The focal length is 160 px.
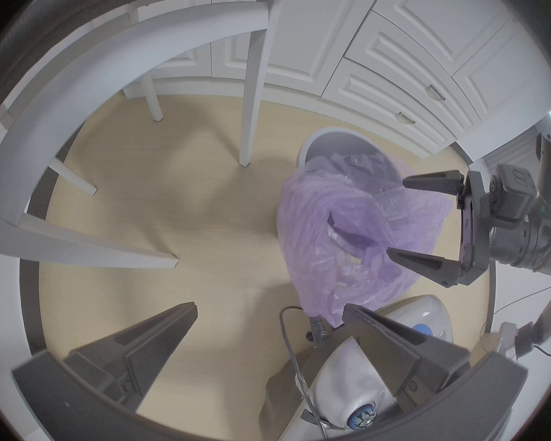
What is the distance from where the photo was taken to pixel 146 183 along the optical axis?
374 millimetres

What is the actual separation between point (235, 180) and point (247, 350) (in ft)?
1.48

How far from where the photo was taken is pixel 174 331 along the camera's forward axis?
6.1 cm

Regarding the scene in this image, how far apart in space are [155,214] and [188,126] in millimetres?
311

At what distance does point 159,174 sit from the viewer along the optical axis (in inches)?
15.36

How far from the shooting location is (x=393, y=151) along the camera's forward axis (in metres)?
0.68

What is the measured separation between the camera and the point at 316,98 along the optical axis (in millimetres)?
535

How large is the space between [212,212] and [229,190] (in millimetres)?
77

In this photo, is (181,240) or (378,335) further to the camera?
(181,240)

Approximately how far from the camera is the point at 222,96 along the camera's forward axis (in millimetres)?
520

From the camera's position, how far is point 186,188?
399mm

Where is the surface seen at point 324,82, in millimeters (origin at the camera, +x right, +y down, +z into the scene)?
(176, -486, 457)

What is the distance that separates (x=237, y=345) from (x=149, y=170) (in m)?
0.54

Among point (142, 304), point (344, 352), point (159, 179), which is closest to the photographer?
point (344, 352)

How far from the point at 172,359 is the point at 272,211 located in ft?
1.56

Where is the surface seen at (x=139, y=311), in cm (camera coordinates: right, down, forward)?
(-33.6, 22.5, 28.7)

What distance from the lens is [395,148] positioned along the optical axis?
697mm

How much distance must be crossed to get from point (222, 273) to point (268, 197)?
0.23 metres

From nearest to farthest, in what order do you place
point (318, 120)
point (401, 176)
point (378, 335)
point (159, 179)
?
point (378, 335) < point (401, 176) < point (159, 179) < point (318, 120)

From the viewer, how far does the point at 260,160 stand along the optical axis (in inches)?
18.76

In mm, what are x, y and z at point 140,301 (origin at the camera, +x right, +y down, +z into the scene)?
(-333, 199, 295)

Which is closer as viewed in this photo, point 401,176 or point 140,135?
point 401,176

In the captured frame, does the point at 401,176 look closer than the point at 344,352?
No
